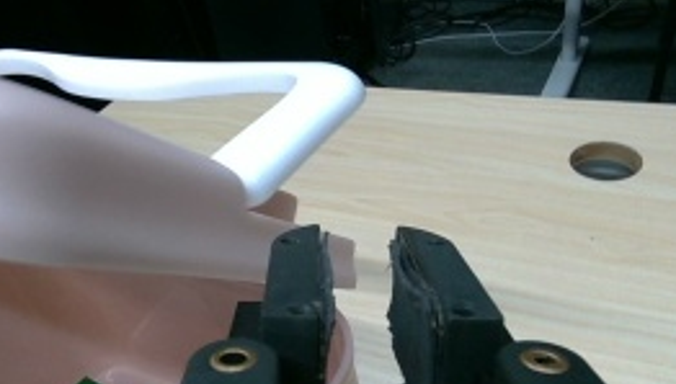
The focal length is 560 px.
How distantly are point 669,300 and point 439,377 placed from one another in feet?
1.027

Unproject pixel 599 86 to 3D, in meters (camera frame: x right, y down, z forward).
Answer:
(0.722, -0.289, 1.614)

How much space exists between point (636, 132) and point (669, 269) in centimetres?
14.6

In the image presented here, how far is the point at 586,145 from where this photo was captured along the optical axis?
0.454m

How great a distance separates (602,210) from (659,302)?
0.084 meters

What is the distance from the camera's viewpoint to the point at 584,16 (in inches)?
73.54

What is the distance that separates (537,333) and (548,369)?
0.283 meters

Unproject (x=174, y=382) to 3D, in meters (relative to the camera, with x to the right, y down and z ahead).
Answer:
(-0.102, 0.119, 0.337)

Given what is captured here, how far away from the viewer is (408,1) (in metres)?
2.246

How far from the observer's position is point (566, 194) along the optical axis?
414 mm

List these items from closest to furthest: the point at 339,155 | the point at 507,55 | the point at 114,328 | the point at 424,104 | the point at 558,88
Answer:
the point at 114,328 → the point at 339,155 → the point at 424,104 → the point at 558,88 → the point at 507,55

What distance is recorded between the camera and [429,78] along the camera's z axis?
1826 millimetres

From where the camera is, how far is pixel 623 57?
1705 mm

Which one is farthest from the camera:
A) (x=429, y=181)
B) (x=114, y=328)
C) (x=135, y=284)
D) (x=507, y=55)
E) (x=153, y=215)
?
(x=507, y=55)

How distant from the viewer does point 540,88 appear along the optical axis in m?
1.660

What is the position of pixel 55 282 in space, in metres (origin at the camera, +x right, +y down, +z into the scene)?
(-0.160, 0.051, 0.306)

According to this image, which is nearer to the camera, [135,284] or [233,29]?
[135,284]

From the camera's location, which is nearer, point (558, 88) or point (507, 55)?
point (558, 88)

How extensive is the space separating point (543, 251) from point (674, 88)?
141.2 centimetres

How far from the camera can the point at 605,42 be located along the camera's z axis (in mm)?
1793

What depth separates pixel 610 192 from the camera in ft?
1.336

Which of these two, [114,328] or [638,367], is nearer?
[638,367]

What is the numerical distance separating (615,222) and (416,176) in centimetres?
14.9
